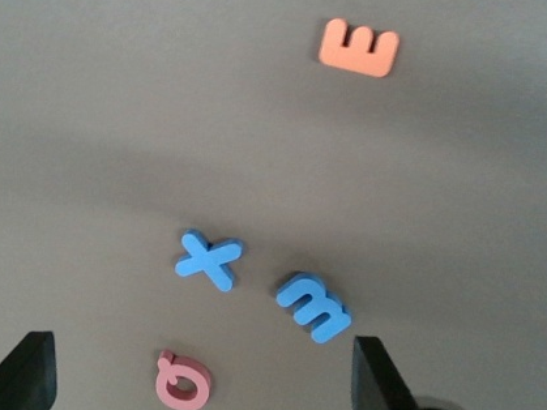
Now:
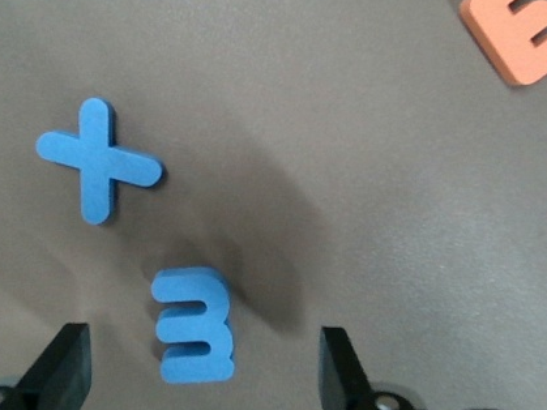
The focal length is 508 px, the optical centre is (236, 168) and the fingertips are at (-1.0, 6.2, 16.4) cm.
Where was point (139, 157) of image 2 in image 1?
[224, 247]
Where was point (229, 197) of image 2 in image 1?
[282, 234]
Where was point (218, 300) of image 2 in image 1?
[315, 288]
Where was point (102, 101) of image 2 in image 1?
[189, 233]
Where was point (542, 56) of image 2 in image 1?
[381, 55]
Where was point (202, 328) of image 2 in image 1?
[317, 306]
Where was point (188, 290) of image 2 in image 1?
[296, 292]
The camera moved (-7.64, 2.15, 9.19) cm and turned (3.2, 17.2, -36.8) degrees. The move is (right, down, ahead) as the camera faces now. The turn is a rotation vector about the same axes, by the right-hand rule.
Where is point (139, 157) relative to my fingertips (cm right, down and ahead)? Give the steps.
Match in image 1: (224, 247)
Lens distortion: small
Corrected for the turn = (224, 247) rotated by (-3.2, -17.2, 36.8) degrees = (16, 206)
Parallax in x = 16 - 139 = -123 px
Pixels from centre = 16 - 236 = -220 px
Depth = (focal length * move right - pixels from centre * move ahead) / parallax = (508 * (-7.64) - (-220) * 9.19) / (-123) = (-3881.12 - (-2021.8)) / (-123) = -1859.32 / (-123) = 15.1 cm
Right of the camera = (x - centre x) * depth / focal length = (139 - 236) * 15.1 / 508 = -2.9 cm
Down from the camera = (y - centre y) * depth / focal length = (157 - 168) * 15.1 / 508 = -0.3 cm
From the fingertips = (right, down, depth) - fingertips = (-2.9, -0.3, 15.1) - (-1.0, 6.2, 16.4) = (-1.9, -6.5, -1.3) cm
Between the fingers? no
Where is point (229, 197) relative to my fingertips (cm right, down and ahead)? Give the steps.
Match in image 1: (282, 234)
Lens distortion: small
Corrected for the turn = (282, 234) rotated by (-3.2, -17.2, 36.8) degrees = (78, 230)
Parallax in x = 78 - 229 = -151 px
Pixels from centre = 78 - 236 = -158 px
Depth = (focal length * move right - pixels from centre * move ahead) / parallax = (508 * (-7.64) - (-158) * 9.19) / (-151) = (-3881.12 - (-1452.02)) / (-151) = -2429.1 / (-151) = 16.1 cm
Right of the camera = (x - centre x) * depth / focal length = (229 - 236) * 16.1 / 508 = -0.2 cm
Down from the camera = (y - centre y) * depth / focal length = (197 - 168) * 16.1 / 508 = 0.9 cm
From the fingertips = (right, down, depth) - fingertips = (-0.2, 0.9, 16.1) - (-1.0, 6.2, 16.4) = (0.8, -5.3, -0.3) cm
Between the fingers? no
